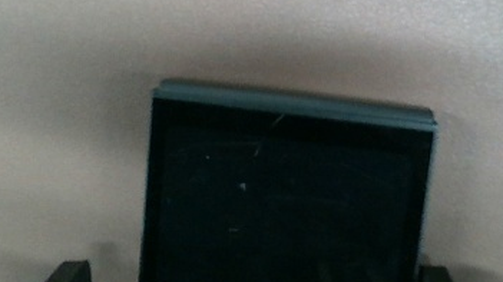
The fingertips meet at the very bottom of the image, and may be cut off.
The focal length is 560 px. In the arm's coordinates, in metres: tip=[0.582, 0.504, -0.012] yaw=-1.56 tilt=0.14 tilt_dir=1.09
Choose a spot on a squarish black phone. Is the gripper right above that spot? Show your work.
Squarish black phone: pixel (284, 218)
Spot straight below the gripper: (259, 276)
Offset right in the picture ≈ 0.011 m
Offset up in the picture ≈ 0.026 m
Picture right, in the arm's axes = (cos(yaw), sin(yaw)) = (cos(-1.56), sin(-1.56)) = (0.011, -1.000)
Picture up, in the arm's axes = (-sin(yaw), cos(yaw)) = (1.000, 0.011)
Move = offset right × picture right + offset up × picture up = 0.011 × (0.011, -1.000) + 0.026 × (1.000, 0.011) = (0.026, -0.011) m
Target = tip + move = (0.582, 0.504) + (0.026, -0.011) = (0.608, 0.493) m
Distance to move = √(0.026² + (-0.011)²) = 0.028 m
Lined up (within 0.02 m)? 0.028 ≥ 0.02, so no
